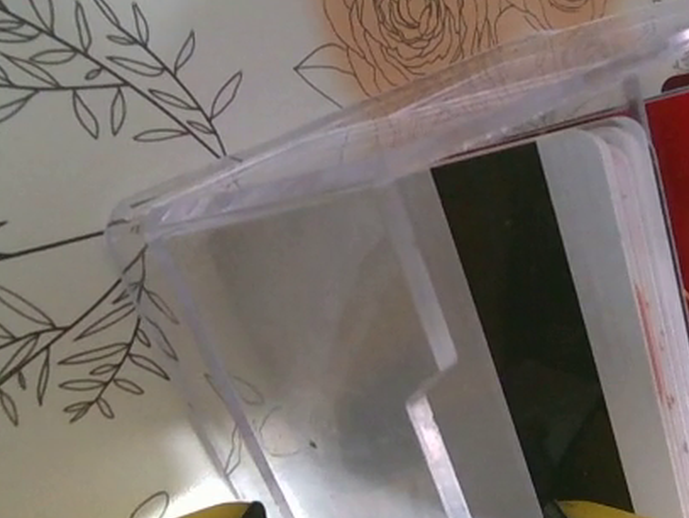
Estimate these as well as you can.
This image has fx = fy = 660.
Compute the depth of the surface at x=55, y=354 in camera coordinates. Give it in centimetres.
9.3 centimeters
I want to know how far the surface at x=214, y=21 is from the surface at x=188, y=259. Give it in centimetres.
3.6 centimeters
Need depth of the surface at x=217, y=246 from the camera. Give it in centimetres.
9.6 centimeters
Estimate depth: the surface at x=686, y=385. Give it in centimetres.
8.0 centimeters
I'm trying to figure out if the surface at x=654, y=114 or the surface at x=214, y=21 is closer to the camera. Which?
the surface at x=654, y=114
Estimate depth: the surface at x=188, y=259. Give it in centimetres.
10.1 centimeters
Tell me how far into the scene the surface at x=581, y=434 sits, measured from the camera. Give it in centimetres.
8.2 centimeters
